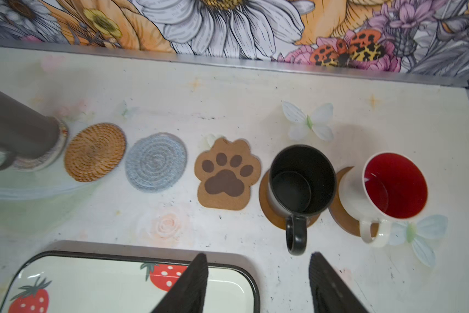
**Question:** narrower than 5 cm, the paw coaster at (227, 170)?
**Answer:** No

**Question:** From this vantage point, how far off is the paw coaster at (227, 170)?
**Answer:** Somewhere near 32.9 cm.

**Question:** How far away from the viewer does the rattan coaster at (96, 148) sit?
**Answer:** Roughly 34.4 cm.

